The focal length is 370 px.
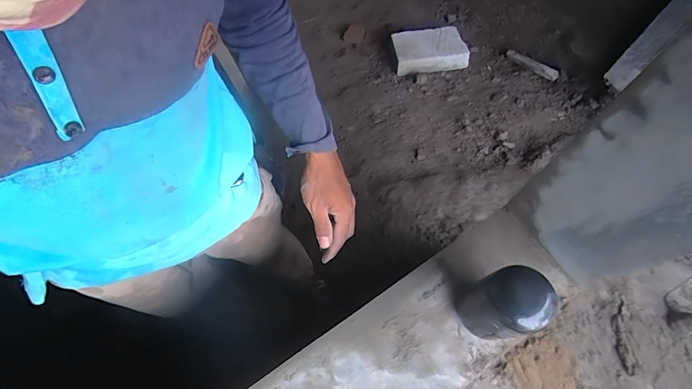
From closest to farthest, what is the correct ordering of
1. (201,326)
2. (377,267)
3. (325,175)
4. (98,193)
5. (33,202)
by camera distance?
(33,202) < (98,193) < (325,175) < (201,326) < (377,267)

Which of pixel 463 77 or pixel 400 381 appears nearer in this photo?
pixel 400 381

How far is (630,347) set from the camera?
123.1 cm

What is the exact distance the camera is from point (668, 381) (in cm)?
119.9

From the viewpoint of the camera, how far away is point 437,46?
1.661 meters

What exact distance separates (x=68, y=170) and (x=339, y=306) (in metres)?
1.130

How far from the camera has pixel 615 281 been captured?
1.266m

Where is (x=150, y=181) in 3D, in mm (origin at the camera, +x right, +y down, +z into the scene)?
(-181, -12, 346)

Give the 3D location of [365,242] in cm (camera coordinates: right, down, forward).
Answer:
(7.1, 17.3, 134.4)

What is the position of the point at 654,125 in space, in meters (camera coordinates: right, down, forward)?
(0.249, -0.056, 0.302)

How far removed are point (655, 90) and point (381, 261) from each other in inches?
42.97

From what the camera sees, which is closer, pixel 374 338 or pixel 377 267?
pixel 374 338

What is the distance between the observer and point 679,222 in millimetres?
322

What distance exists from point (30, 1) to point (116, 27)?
4.4cm

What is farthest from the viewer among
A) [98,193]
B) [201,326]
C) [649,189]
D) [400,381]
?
[201,326]

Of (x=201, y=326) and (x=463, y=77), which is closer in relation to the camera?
(x=201, y=326)

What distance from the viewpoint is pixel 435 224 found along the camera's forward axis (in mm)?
1343

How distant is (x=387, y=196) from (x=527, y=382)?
77.8 cm

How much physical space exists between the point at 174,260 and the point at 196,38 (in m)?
0.353

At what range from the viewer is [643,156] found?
0.326 metres

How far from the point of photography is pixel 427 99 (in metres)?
1.637

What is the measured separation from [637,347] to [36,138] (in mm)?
1623

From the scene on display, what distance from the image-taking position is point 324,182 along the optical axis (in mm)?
521
